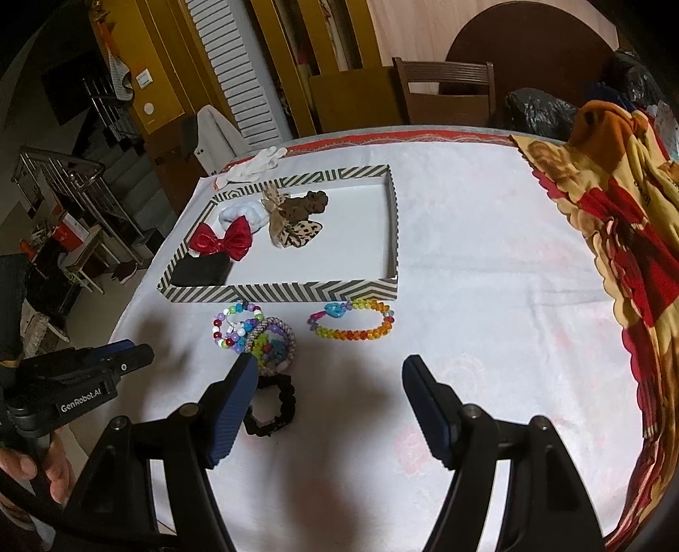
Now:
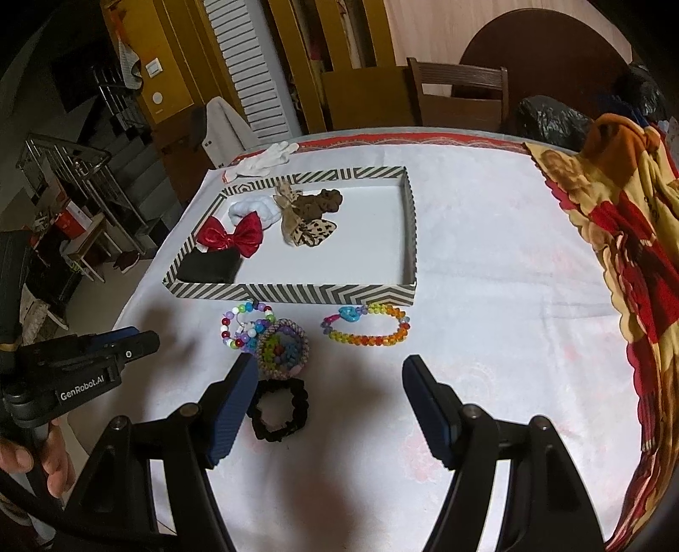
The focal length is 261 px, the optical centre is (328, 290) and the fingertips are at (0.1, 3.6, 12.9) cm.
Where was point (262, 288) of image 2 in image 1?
[250, 289]
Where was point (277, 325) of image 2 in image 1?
[265, 323]
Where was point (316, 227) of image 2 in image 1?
[302, 228]
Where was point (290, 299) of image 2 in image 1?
[277, 298]
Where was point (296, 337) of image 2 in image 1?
[283, 334]
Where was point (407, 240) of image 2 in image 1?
[391, 237]
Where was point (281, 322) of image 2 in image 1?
[269, 320]
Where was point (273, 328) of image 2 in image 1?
[261, 326]
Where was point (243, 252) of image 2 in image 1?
[233, 255]
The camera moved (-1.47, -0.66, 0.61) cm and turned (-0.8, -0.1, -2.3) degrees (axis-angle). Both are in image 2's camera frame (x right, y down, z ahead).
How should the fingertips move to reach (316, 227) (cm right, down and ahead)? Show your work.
Same point in image 1: (302, 228)
Lens distortion: small
Corrected for the turn = (302, 228) rotated by (0.8, 0.1, 2.3) degrees = (305, 223)
Parallax in x = 305 - 316 = -11 px
Pixels from centre = 305 - 328 = -23 px
Depth = (focal length * move right - pixels from centre * move ahead) / parallax = (261 * (-1.47) - (-23) * 0.61) / (-11) = (-383.67 - (-14.03)) / (-11) = -369.64 / (-11) = 33.6 cm
Right of the camera = (x - centre x) * depth / focal length = (316 - 328) * 33.6 / 261 = -1.5 cm
Down from the camera = (y - centre y) * depth / focal length = (227 - 290) * 33.6 / 261 = -8.1 cm
From the fingertips = (right, down, depth) - fingertips = (-1.5, -8.1, 33.6) - (0.1, 3.6, 12.9) = (-1.6, -11.7, 20.7) cm
If I closed now, would that point be between the fingertips? no
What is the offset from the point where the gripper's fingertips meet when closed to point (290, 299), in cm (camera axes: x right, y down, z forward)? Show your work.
Same point in image 1: (277, 298)
Lens distortion: small
Corrected for the turn = (277, 298) rotated by (0.8, 0.1, 2.3) degrees = (277, 292)
Parallax in x = 277 - 290 = -13 px
Pixels from centre = 277 - 328 = -51 px
Depth = (focal length * move right - pixels from centre * move ahead) / parallax = (261 * (-1.47) - (-51) * 0.61) / (-13) = (-383.67 - (-31.11)) / (-13) = -352.56 / (-13) = 27.1 cm
Right of the camera = (x - centre x) * depth / focal length = (290 - 328) * 27.1 / 261 = -3.9 cm
Down from the camera = (y - centre y) * depth / focal length = (299 - 290) * 27.1 / 261 = 0.9 cm
From the fingertips = (right, down, depth) - fingertips = (-3.9, 0.9, 27.1) - (0.1, 3.6, 12.9) = (-4.0, -2.7, 14.2) cm
If I closed now, would that point be between the fingertips? no
